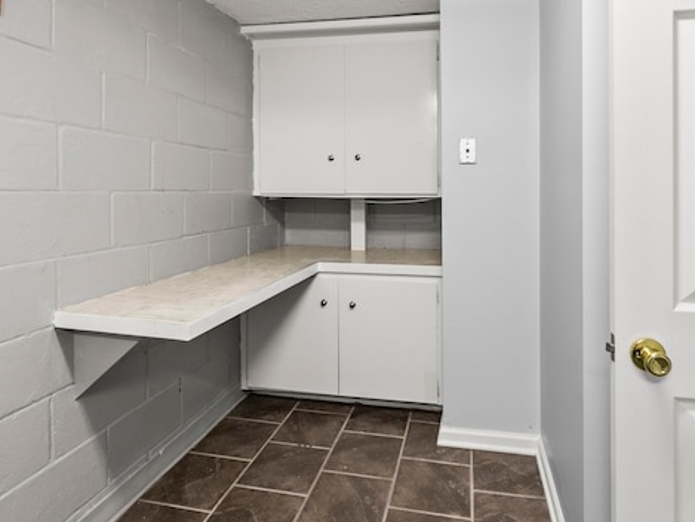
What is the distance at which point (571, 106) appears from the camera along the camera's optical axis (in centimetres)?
146

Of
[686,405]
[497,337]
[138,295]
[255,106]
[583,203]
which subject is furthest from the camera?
[255,106]

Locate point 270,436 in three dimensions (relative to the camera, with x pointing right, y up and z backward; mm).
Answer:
(-385, -890, -2387)

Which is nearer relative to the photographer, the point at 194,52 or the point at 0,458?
the point at 0,458

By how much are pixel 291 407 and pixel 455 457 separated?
3.32 feet

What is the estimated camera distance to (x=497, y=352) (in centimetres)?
219

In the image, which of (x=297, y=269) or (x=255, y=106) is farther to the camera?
(x=255, y=106)

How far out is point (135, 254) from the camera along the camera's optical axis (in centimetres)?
189

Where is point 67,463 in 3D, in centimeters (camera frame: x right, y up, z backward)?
(-94, -68, -163)

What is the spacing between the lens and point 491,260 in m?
2.16

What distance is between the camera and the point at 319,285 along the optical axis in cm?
263

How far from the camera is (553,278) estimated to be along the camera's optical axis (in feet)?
5.93

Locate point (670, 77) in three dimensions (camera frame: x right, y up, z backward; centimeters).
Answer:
(70, 40, -96)

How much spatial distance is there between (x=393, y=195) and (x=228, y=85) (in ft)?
3.55

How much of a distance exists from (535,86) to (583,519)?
1.73 m

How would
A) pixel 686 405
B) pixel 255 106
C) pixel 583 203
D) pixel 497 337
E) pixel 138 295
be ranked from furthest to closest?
pixel 255 106 > pixel 497 337 > pixel 138 295 > pixel 583 203 > pixel 686 405

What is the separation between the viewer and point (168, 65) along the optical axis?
2.08 meters

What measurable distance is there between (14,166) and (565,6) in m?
1.81

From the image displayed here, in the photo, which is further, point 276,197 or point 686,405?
point 276,197

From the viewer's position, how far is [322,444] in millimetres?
2300

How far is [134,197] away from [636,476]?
74.0 inches

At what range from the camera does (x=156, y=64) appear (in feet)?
6.57

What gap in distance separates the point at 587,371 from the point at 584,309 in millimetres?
185
